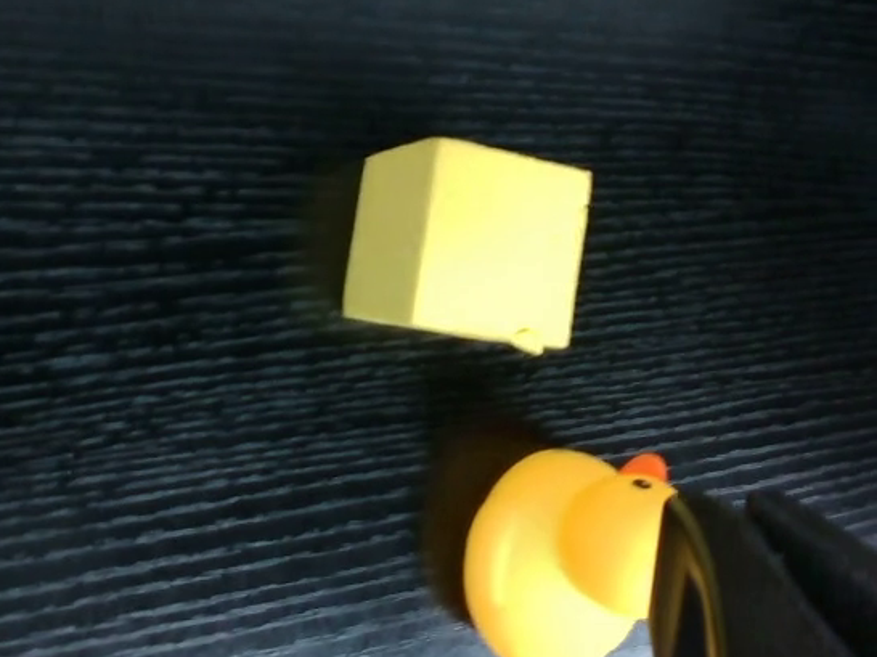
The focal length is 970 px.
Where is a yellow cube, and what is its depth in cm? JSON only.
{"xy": [468, 244], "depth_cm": 18.6}
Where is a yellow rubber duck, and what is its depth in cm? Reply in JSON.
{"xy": [556, 582], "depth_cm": 20.5}
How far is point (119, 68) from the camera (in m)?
0.198
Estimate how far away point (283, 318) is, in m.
0.210
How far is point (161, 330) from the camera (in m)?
0.200
